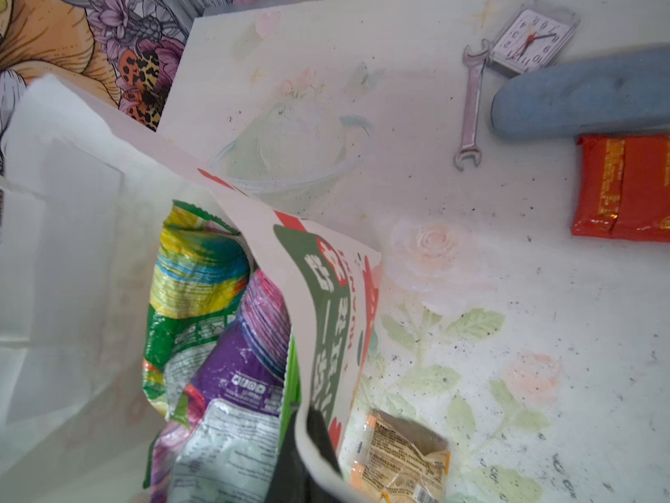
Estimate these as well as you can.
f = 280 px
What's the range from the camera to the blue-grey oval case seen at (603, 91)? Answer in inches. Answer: Somewhere near 11 inches.
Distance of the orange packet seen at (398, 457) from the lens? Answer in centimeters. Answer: 27 centimeters from the camera.
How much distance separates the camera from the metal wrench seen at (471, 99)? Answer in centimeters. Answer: It's 36 centimeters away.
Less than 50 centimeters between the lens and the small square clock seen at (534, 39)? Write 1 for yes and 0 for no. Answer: 1
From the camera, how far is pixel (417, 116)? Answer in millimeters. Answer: About 374 millimeters from the camera.
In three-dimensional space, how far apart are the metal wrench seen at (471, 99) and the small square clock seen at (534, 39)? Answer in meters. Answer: 0.07 meters or so.
